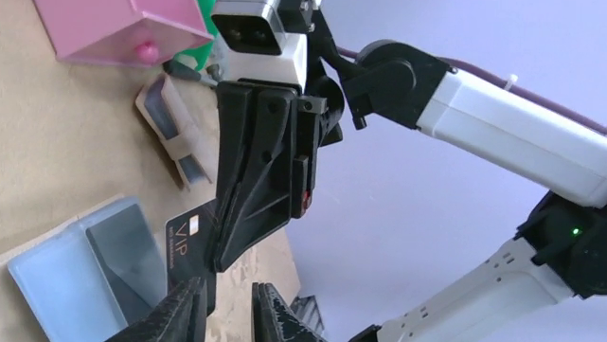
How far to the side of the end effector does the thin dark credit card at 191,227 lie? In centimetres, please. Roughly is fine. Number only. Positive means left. 3
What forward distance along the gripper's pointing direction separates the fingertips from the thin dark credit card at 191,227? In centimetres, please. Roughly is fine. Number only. 8
